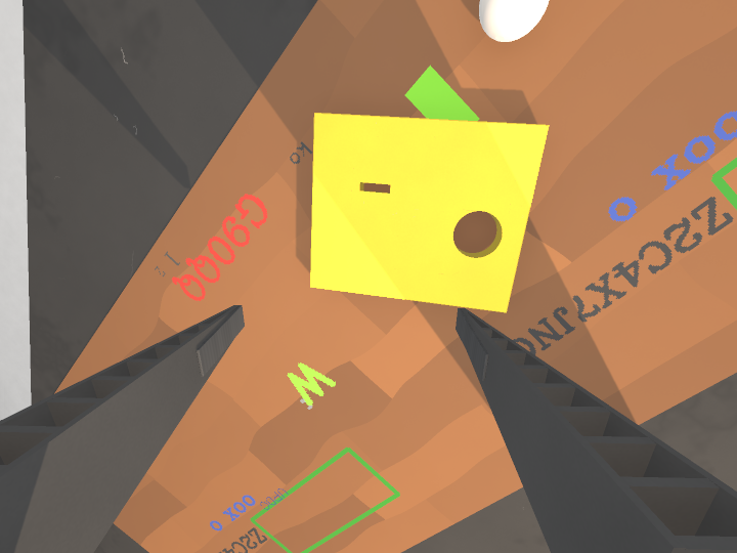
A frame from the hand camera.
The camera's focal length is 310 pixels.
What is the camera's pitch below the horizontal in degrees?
Roughly 71 deg

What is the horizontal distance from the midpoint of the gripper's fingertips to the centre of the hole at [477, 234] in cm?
Roughly 7.0 centimetres

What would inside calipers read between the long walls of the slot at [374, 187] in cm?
Roughly 0.4 centimetres

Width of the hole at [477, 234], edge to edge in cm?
Roughly 2.3 centimetres

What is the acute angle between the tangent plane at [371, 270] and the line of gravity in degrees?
Roughly 90 deg

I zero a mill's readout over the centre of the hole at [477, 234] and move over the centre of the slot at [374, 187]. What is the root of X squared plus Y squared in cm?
Roughly 5.5 centimetres

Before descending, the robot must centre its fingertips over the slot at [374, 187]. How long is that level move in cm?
Roughly 6.0 centimetres

